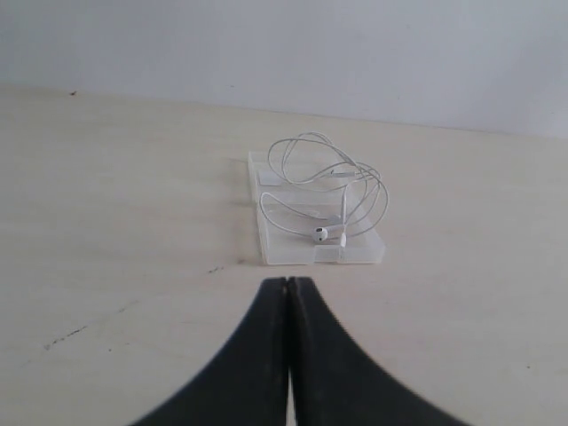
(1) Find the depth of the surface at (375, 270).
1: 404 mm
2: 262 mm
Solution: 1: 404 mm
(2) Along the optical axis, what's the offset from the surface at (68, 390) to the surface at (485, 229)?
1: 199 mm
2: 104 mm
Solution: 1: 199 mm
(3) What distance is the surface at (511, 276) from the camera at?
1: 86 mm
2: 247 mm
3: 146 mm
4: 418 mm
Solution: 4: 418 mm
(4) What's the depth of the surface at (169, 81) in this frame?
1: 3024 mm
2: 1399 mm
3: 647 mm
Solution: 3: 647 mm
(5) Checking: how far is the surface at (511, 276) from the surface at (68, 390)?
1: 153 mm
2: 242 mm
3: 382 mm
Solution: 3: 382 mm
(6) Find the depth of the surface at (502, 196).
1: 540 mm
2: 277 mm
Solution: 1: 540 mm
